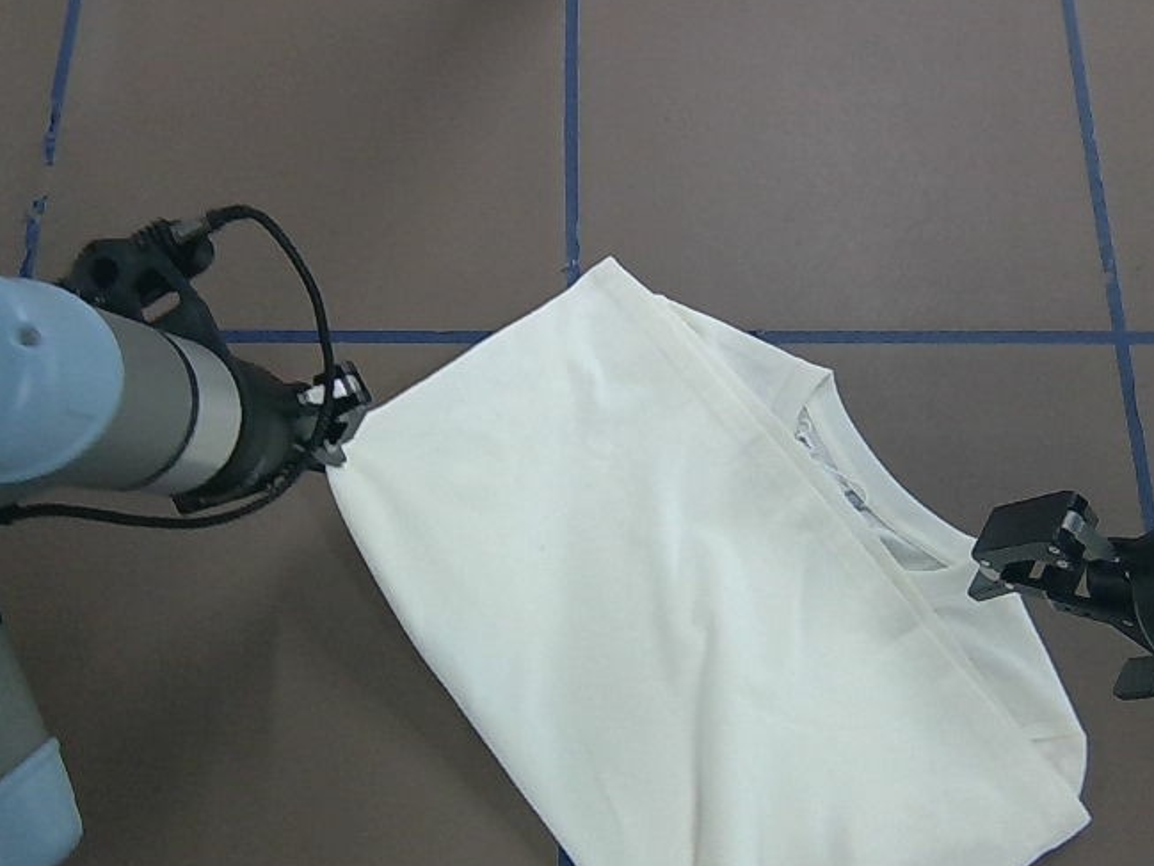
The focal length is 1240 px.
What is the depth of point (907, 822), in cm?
76.0
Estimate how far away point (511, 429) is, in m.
0.835
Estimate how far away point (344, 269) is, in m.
0.920
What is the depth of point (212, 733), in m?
0.796
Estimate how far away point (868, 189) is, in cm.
94.4
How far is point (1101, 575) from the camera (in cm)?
54.1
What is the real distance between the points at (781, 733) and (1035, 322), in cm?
36.1
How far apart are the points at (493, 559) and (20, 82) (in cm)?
55.5
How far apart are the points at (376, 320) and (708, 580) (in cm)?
30.6
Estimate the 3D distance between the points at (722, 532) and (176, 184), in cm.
48.9
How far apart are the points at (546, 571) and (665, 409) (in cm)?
14.5
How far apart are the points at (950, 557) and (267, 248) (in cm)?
54.2
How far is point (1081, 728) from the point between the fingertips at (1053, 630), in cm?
18.8
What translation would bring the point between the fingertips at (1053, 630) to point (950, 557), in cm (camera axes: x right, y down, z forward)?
0.4, -2.6, 20.2
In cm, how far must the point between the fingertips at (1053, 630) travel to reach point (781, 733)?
21.0
